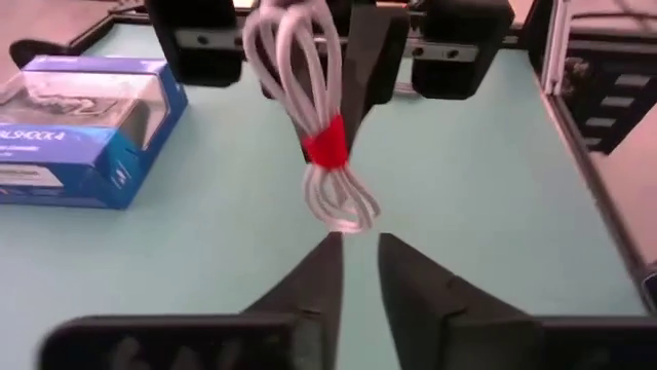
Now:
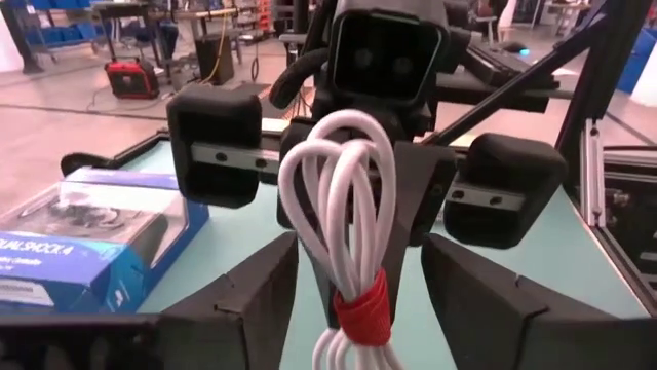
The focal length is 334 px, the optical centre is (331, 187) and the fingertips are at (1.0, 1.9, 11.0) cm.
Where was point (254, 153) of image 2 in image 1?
[231, 33]
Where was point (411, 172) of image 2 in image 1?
[367, 32]
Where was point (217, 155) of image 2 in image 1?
[198, 38]
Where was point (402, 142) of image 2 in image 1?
[364, 5]
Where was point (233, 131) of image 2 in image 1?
[208, 12]
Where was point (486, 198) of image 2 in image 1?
[443, 53]
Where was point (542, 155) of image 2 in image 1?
[489, 3]
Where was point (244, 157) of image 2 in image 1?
[223, 38]
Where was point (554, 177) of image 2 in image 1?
[501, 23]
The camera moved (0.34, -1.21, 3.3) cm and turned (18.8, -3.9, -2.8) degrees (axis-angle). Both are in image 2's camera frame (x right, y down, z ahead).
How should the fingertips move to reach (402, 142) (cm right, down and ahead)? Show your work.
In image 1: (364, 5)
Lens distortion: small, but the shift is too small to rely on once the turn is undone
Estimated depth ~ 15.5 cm
Right of the camera = (x - centre x) * depth / focal length = (402 - 331) * 15.5 / 334 = 3.3 cm
Down from the camera = (y - centre y) * depth / focal length = (142 - 187) * 15.5 / 334 = -2.1 cm
From the fingertips = (right, down, depth) - fingertips = (3.3, -2.1, 15.5) - (1.0, 1.9, 11.0) = (2.3, -4.0, 4.5) cm
If I closed now, would that point be between the fingertips? no
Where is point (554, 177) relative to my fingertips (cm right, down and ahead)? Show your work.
In image 1: (501, 23)
Lens distortion: small
Without the rotation = (501, 23) rotated by (-18.8, 3.9, 2.8) degrees = (518, 149)
Disparity in x = 518 - 554 = -36 px
Pixels from centre = 518 - 331 = 187 px
Depth = (focal length * move right - pixels from centre * move ahead) / disparity = (334 * 0.34 - 187 * 3.3) / (-36) = (113.56 - 617.1) / (-36) = -503.54 / (-36) = 14.0 cm
Right of the camera ~ 9.5 cm
Down from the camera ~ -0.4 cm
From the fingertips = (right, down, depth) - fingertips = (9.5, -0.4, 14.0) - (1.0, 1.9, 11.0) = (8.5, -2.3, 3.0) cm
If I closed now, would that point be between the fingertips? no
